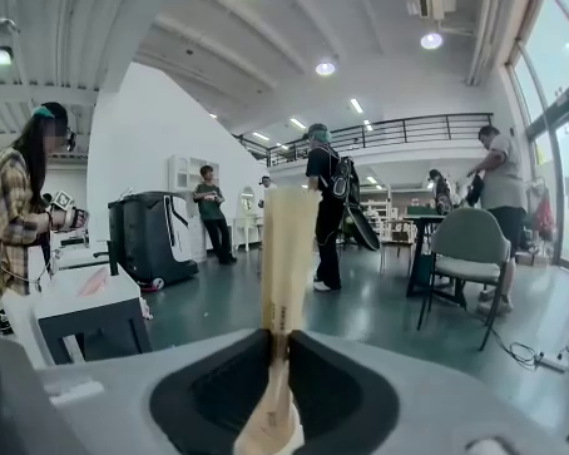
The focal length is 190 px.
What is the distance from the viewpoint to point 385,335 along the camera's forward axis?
3.349 ft

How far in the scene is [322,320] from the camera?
1276 millimetres

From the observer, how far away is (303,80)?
5.959m

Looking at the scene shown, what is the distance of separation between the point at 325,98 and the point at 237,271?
6.565 m

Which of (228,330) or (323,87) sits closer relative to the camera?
(228,330)

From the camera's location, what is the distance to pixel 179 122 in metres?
3.028

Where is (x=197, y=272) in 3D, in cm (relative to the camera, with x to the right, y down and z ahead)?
(-109.6, 56.3, 220.7)

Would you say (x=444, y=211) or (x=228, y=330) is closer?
(x=228, y=330)

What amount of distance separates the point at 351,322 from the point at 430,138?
18.876ft

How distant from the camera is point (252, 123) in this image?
23.881 ft

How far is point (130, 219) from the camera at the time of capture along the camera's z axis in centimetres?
167.0

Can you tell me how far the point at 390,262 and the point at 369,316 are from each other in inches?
72.72

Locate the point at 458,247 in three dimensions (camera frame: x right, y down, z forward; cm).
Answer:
(94.6, 9.8, 81.6)

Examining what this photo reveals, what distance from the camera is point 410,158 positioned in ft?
15.140

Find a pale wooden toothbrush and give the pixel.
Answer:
[286,245]

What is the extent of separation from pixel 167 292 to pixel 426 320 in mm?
2331

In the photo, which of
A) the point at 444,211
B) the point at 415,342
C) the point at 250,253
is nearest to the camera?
the point at 415,342

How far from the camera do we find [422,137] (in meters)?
4.444
